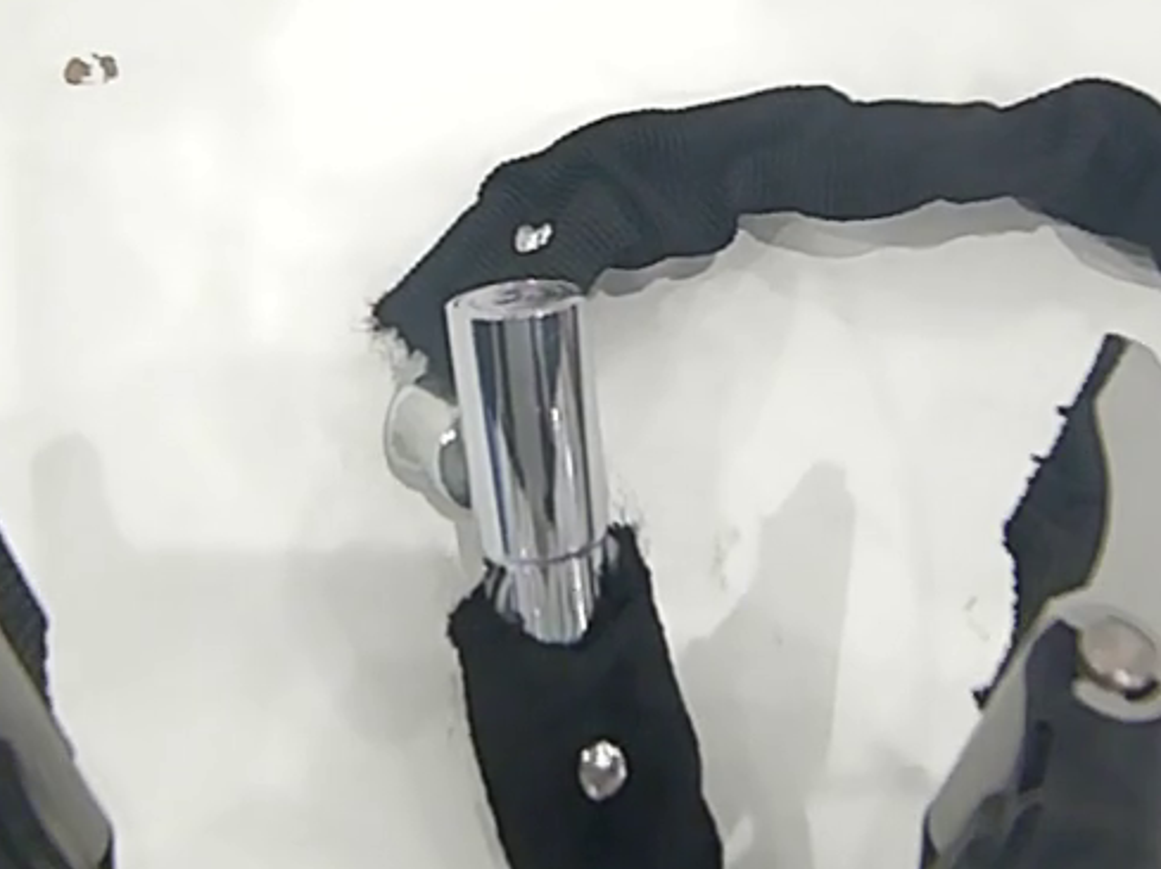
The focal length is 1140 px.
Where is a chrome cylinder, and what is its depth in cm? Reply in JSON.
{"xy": [514, 343], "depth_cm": 14.6}
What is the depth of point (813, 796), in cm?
16.9
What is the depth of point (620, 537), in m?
0.160
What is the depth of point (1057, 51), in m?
0.211
